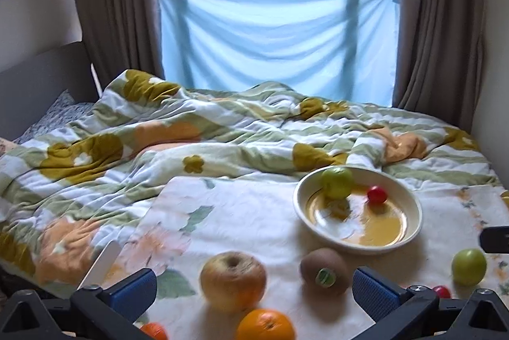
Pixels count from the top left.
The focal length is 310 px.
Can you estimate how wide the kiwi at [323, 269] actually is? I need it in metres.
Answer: approximately 0.051 m
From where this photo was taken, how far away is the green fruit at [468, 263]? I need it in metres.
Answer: approximately 0.313 m
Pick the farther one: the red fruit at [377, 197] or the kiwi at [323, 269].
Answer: the red fruit
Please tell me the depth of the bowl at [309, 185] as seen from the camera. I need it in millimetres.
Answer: approximately 481 mm
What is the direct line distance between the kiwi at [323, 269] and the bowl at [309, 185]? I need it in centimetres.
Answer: approximately 18.3 cm
